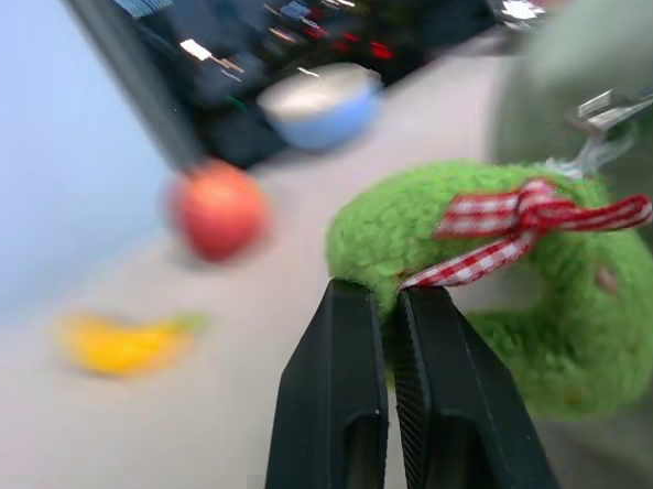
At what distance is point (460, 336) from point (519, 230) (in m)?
0.02

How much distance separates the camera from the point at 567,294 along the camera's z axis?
0.265 feet

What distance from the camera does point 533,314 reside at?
0.291 ft

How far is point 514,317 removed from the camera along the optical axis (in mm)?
91

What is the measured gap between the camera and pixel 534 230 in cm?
7.8

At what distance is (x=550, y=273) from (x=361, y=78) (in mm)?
492

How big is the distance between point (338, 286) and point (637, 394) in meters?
0.06

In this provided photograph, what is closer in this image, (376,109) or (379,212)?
(379,212)

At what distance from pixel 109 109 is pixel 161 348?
1.719ft

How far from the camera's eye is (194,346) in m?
0.32

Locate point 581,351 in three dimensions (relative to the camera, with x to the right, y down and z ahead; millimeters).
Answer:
(48, 20, 80)

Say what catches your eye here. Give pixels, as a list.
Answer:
- green plush keychain (500, 279)

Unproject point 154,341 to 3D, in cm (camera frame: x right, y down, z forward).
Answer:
(-13.1, 7.5, 33.1)

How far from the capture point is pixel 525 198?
0.08 metres

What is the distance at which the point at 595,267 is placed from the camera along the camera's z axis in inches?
3.04

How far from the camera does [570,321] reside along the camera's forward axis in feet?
0.26

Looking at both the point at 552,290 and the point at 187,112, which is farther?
the point at 187,112
